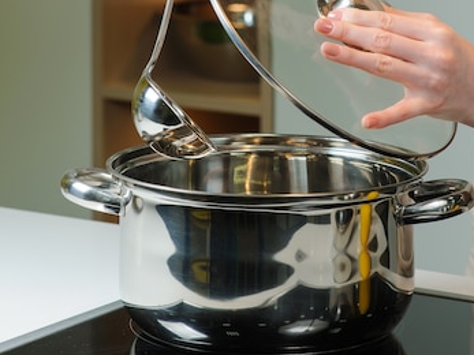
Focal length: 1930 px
Prompt: Depth to the glass pot lid @ 287,37, please. (Unit: centimetres) Tell me briefly.
Response: Approximately 146 cm.

Prompt: Okay, and how long is the stainless steel pot @ 267,240, in centimetres? Tell me briefly.
Response: Roughly 29 cm at its longest.

